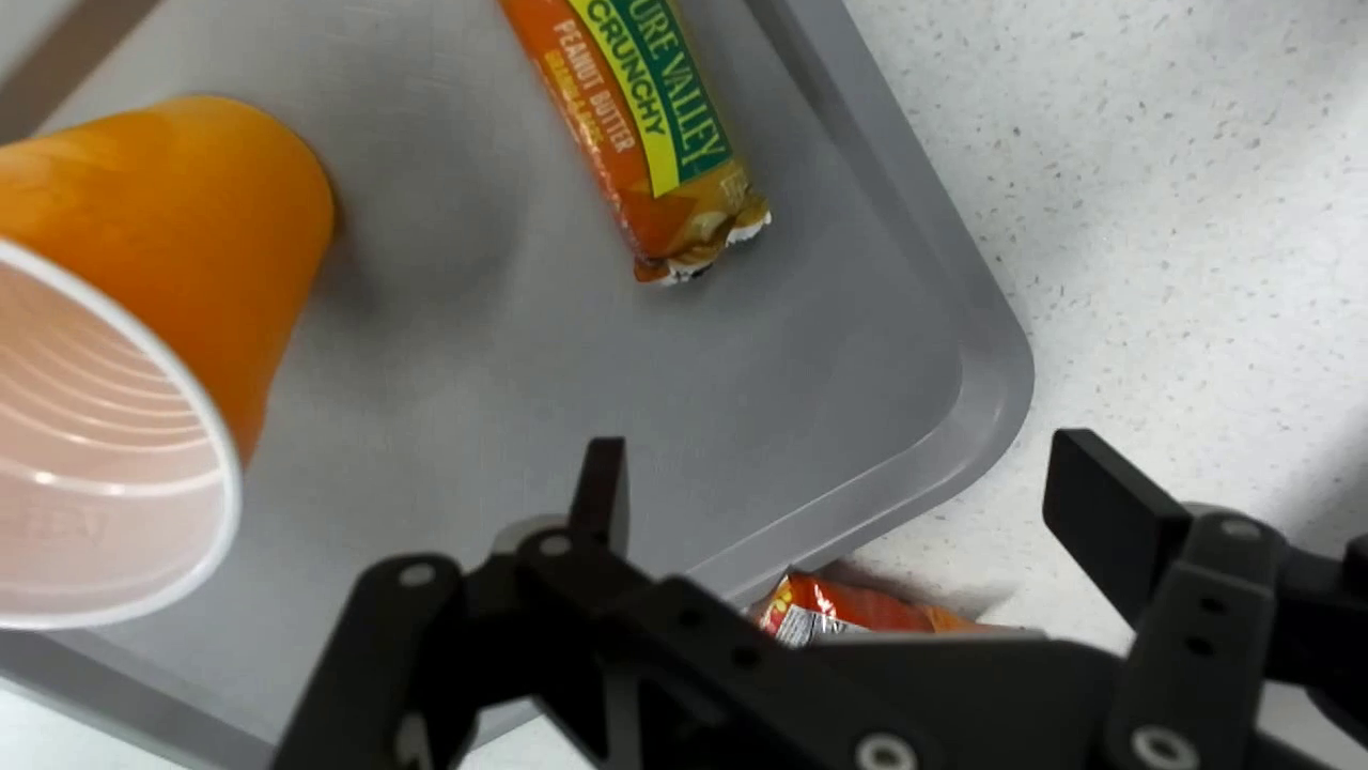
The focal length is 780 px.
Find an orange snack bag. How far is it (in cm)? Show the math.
Location: (605, 46)
Opposite edges: (581, 147), (705, 85)
Apparent size = √((705 − 581)² + (147 − 85)²) = 139 px
Physical size ≈ 3.6 cm
Depth = focal length × physical size / apparent size = 780 × 3.6 / 139 = 20.2 cm
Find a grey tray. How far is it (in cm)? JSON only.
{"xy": [809, 383], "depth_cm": 28.8}
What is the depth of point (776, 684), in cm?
7.8
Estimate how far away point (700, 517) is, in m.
0.322
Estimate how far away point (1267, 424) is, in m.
0.322
